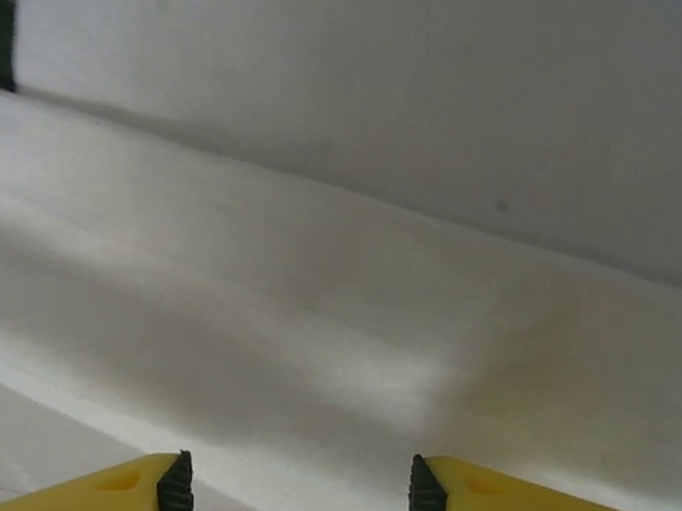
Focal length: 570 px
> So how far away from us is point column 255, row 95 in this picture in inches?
3.3
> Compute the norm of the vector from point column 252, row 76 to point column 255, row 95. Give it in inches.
0.1
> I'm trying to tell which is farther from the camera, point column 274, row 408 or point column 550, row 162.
point column 274, row 408
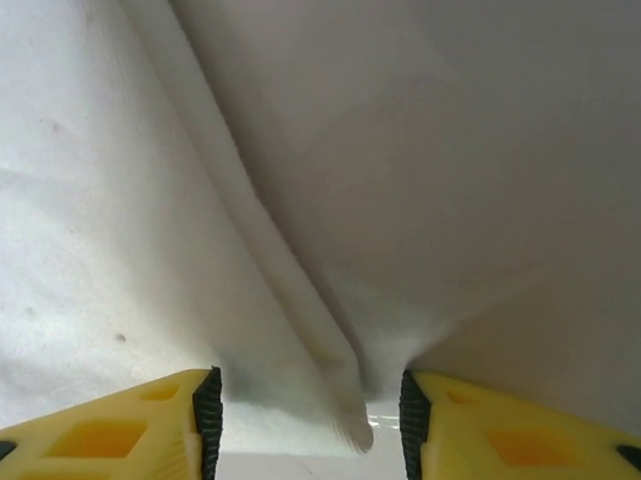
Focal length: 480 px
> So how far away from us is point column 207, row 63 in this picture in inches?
2.9
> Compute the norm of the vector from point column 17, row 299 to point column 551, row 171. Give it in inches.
5.1
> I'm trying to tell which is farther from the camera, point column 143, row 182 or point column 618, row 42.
point column 143, row 182
